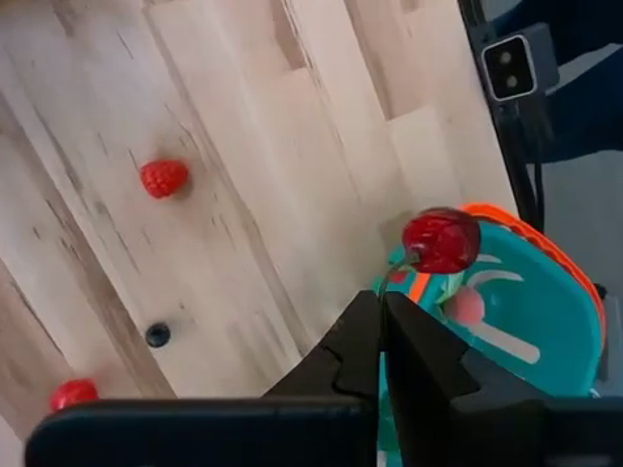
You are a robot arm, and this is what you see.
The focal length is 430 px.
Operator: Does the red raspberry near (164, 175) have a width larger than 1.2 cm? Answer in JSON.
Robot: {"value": true}
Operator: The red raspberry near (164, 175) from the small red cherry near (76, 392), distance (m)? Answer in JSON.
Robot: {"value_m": 0.142}
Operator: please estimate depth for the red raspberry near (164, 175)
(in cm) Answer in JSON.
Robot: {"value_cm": 25.5}
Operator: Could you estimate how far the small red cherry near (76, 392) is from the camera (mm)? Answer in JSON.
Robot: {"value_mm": 254}
